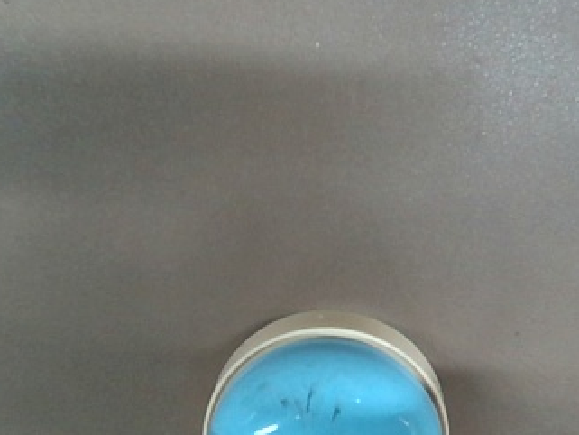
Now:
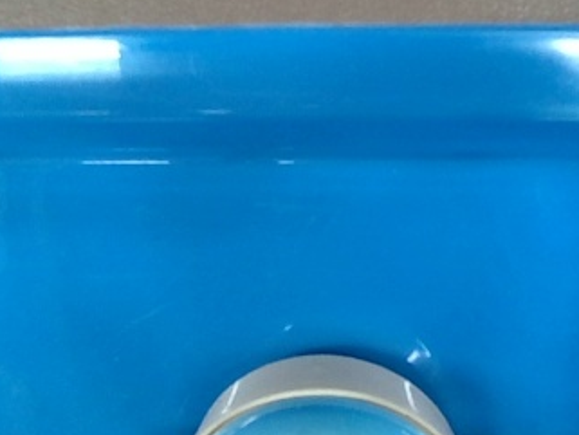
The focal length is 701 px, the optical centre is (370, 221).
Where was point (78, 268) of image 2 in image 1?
out of view
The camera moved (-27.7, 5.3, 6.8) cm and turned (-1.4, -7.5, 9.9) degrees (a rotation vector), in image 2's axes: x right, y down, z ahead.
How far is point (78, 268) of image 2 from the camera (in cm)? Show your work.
Same point in image 1: out of view, so can't triangulate
Estimated depth ~ 14.9 cm
